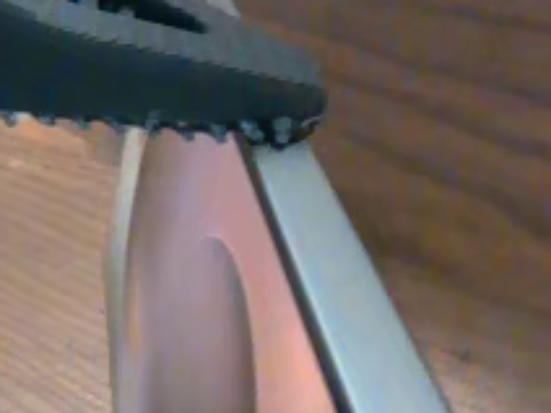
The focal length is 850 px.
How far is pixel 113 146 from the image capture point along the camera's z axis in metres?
0.262

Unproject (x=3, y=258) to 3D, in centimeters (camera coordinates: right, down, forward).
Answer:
(-8.9, 1.6, 26.7)

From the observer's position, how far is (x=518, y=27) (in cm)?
22.5

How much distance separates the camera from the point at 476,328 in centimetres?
20.7

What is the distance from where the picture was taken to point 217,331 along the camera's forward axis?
10.1cm

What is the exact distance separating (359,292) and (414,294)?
14.1 cm

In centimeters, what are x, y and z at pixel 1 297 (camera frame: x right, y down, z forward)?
(-8.8, 2.9, 26.3)

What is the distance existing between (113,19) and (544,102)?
153 mm

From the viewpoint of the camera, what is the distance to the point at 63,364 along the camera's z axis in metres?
0.247

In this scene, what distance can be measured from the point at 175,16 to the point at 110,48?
0.022 metres

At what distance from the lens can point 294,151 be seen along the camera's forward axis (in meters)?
0.097

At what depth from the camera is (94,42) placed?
0.259 ft

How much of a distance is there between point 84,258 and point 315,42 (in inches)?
3.59

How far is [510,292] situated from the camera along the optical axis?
20.7 centimetres

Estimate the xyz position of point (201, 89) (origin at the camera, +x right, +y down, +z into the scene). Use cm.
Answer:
(-0.8, -1.2, 8.8)

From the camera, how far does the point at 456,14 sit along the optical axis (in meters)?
0.232
